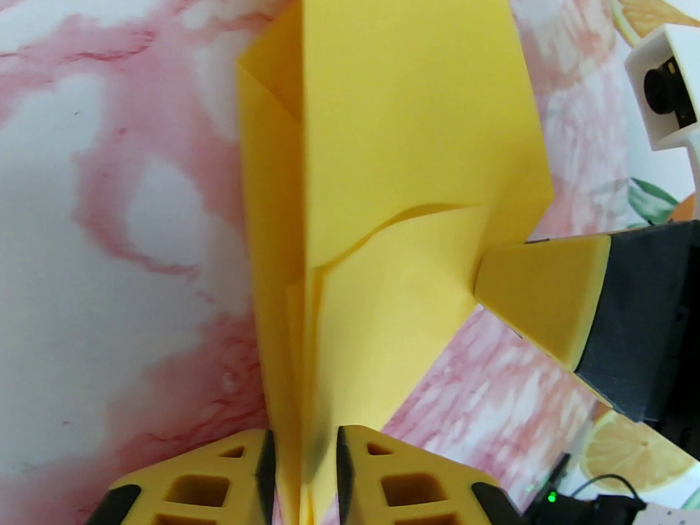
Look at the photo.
The separation between the fingertips and the yellow sheet at 392,146 measures 73mm.
